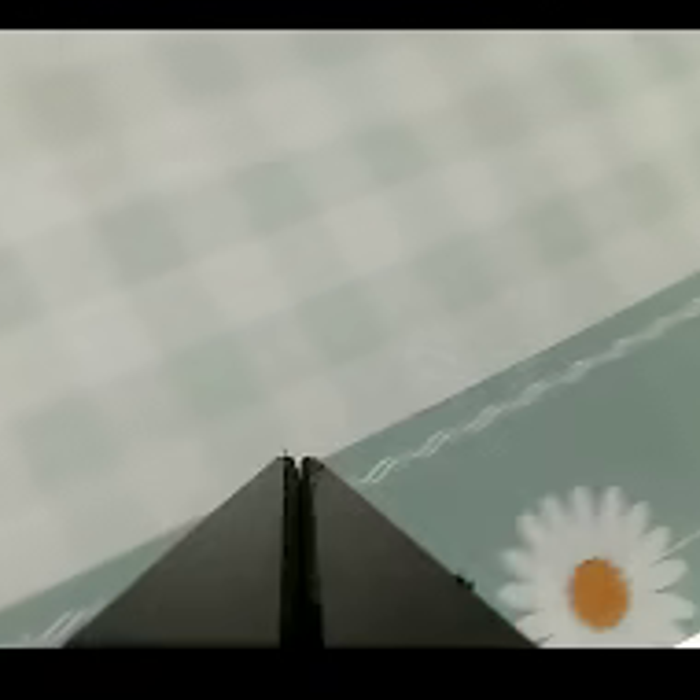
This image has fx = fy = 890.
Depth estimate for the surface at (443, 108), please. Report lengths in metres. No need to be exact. It's 0.50m away.
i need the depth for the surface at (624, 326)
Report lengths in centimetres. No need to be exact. Roughly 51cm from the viewpoint.
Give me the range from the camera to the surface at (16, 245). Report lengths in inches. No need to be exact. About 16in from the camera.
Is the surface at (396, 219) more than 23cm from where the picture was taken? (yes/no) yes
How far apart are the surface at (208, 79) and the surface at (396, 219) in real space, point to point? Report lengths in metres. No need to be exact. Roughly 0.12m in a straight line.
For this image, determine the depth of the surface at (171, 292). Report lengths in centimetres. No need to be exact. The surface at (171, 292) sits about 43cm away.
